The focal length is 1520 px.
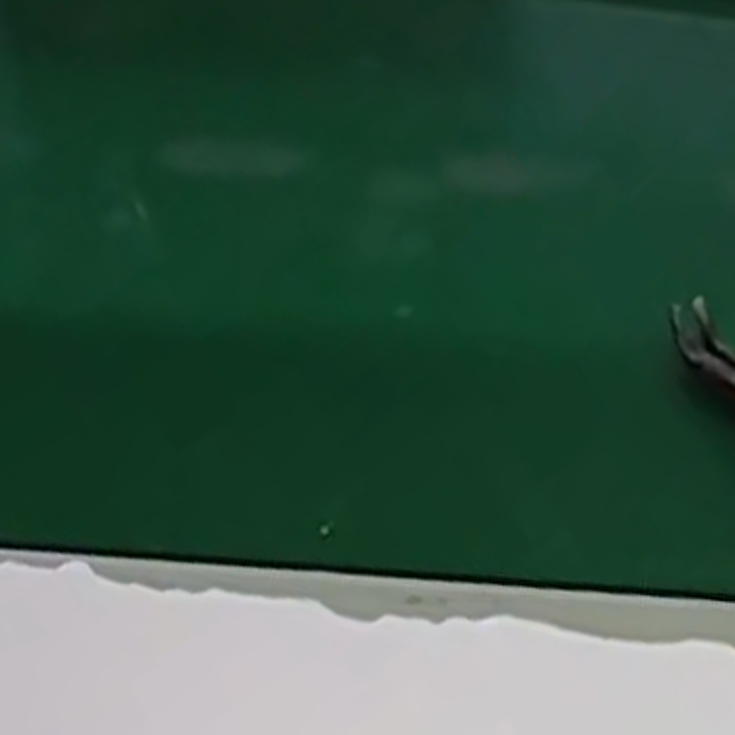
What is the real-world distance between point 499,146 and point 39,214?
0.414 ft

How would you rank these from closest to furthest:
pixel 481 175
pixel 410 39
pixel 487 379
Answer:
pixel 487 379 → pixel 481 175 → pixel 410 39

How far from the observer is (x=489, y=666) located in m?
0.261

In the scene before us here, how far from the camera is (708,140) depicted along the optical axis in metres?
0.428

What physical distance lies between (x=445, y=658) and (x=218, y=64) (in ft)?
0.821

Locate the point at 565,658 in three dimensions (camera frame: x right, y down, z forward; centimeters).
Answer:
(3.4, 5.0, 26.0)

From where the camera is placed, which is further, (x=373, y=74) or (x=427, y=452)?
(x=373, y=74)

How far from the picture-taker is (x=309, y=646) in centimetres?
26.6

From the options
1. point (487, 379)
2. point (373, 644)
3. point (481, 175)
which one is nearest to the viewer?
point (373, 644)

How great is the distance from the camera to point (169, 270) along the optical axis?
1.330 feet

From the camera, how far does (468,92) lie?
445mm

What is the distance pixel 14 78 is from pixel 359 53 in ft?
0.335

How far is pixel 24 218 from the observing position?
41.8 cm

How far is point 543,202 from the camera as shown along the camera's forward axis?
409 millimetres

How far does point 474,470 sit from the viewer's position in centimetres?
38.3

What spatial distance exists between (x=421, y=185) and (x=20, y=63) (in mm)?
134

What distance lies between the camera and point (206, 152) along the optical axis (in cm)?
43.1

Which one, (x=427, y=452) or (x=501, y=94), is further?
(x=501, y=94)

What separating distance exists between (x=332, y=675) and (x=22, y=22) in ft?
0.948

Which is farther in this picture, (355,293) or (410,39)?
(410,39)

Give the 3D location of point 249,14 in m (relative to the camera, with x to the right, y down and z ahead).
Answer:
(-0.036, -0.108, 0.478)

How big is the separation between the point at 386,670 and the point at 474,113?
0.215 meters

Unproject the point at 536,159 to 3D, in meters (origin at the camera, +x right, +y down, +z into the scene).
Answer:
(0.047, -0.057, 0.423)
